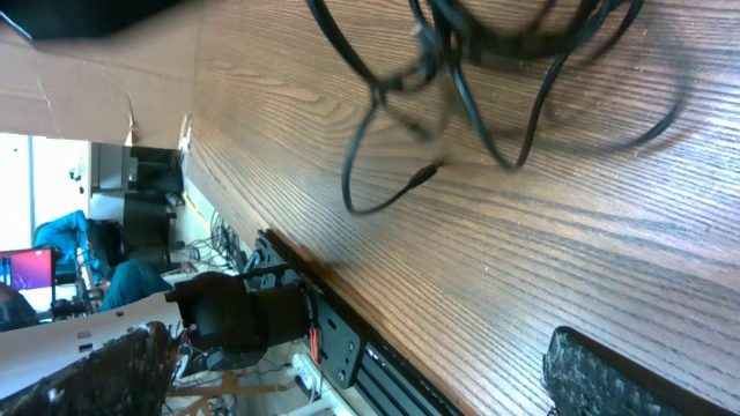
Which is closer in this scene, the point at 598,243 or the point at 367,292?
the point at 598,243

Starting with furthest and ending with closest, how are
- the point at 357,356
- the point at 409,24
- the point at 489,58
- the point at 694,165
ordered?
the point at 357,356, the point at 409,24, the point at 489,58, the point at 694,165

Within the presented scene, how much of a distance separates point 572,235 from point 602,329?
0.201 feet

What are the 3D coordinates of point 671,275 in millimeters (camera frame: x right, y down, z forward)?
(170, 39, 207)

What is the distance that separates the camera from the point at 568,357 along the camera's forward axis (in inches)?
3.33

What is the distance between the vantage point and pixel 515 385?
27.7 centimetres

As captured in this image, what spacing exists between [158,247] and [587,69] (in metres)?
3.968

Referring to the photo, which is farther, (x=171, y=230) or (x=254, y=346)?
(x=171, y=230)

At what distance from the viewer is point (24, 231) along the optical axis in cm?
325.9

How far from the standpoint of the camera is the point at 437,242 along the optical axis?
12.88 inches

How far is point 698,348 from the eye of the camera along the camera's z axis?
20.0cm

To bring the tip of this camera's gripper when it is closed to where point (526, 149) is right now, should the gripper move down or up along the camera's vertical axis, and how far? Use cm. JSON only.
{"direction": "up", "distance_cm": 7.5}

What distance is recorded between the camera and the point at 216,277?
356 millimetres

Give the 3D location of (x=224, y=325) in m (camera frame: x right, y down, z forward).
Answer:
(-0.126, 0.105, 0.330)

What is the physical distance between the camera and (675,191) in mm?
205

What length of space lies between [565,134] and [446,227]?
117mm

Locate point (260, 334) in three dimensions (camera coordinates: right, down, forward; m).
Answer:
(-0.105, 0.127, 0.370)

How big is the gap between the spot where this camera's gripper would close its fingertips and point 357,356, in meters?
0.300

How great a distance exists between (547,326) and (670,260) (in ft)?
0.282

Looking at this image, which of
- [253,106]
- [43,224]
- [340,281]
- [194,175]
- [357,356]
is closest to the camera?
[357,356]

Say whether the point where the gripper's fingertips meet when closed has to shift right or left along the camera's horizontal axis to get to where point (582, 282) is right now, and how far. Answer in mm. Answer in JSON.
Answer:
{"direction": "right", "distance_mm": 140}

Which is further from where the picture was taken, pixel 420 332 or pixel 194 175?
pixel 194 175

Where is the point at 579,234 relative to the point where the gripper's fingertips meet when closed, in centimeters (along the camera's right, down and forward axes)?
(13.8, -1.7, 14.7)

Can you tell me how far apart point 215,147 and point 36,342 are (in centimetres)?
50.0

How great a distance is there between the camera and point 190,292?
0.335m

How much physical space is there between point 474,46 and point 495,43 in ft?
0.060

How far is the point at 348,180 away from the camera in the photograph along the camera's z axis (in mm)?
415
